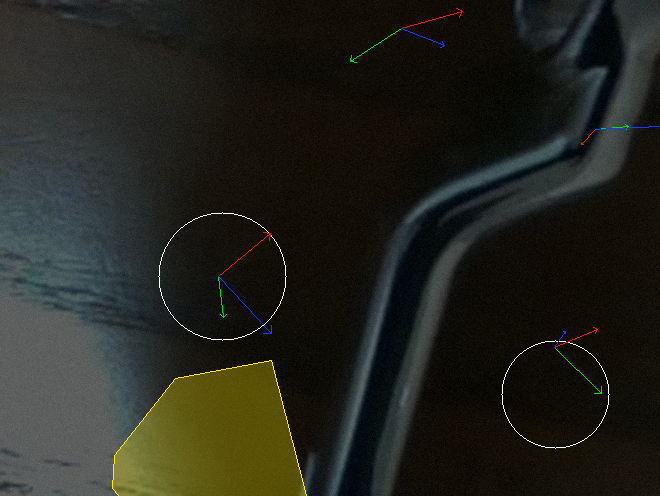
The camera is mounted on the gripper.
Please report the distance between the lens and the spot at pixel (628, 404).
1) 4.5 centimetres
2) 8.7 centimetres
2

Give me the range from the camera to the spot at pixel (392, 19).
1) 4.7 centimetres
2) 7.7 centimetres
2

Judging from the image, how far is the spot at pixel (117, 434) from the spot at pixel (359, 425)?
2.3 centimetres

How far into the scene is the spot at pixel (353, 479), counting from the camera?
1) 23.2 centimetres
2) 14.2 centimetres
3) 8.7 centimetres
3

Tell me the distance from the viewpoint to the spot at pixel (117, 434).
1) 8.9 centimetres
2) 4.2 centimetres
1

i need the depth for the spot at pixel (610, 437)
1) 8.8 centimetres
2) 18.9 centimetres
1

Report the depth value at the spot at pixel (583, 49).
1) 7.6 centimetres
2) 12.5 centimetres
1

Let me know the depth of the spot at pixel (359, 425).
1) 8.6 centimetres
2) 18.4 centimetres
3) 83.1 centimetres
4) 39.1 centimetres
1

